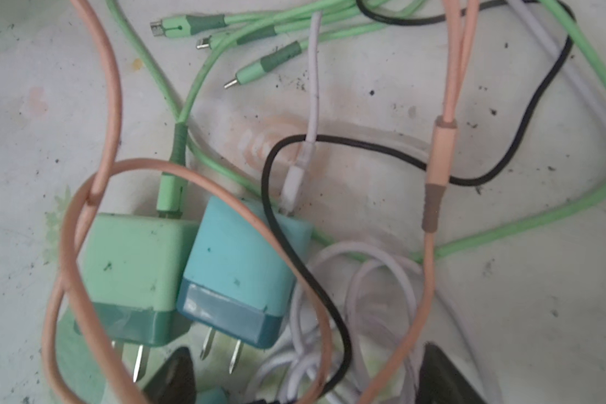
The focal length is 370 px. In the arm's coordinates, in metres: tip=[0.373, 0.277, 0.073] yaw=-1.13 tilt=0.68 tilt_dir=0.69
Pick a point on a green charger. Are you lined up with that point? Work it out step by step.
Green charger: at (138, 249)
Spot straight below the gripper: (321, 331)
Offset right in the picture: about -0.072 m
Offset up in the picture: about 0.026 m
Picture right, in the arm's axes = (cos(yaw), sin(yaw)) = (cos(-1.13), sin(-1.13)) = (0.427, -0.904)
Picture up, in the arm's axes = (-sin(yaw), cos(yaw)) = (0.904, 0.427)
Move = offset right * picture right + offset up * picture up = -0.072 * (0.427, -0.904) + 0.026 * (0.904, 0.427) = (-0.007, 0.076) m
New position = tip + move = (0.373, 0.277) + (-0.007, 0.076) = (0.366, 0.353) m
Length of the move = sqrt((-0.007)^2 + 0.076^2) = 0.076 m
Lined up (within 0.02 m)? 0.076 >= 0.02, so no
